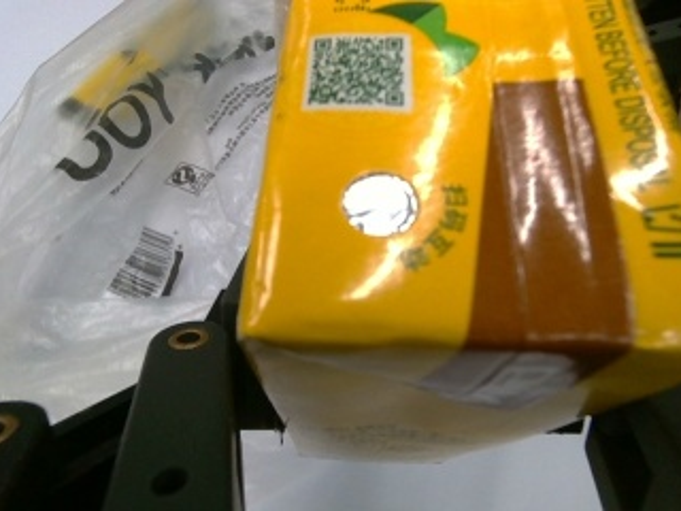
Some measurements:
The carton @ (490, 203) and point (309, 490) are 184 mm apart.
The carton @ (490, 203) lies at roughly 51 mm from the camera.
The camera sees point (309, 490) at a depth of 198 mm.
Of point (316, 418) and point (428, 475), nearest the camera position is point (316, 418).
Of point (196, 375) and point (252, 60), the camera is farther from point (252, 60).
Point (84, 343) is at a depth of 200 mm.
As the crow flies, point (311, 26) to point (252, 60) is 253 mm.
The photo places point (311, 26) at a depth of 61 mm.
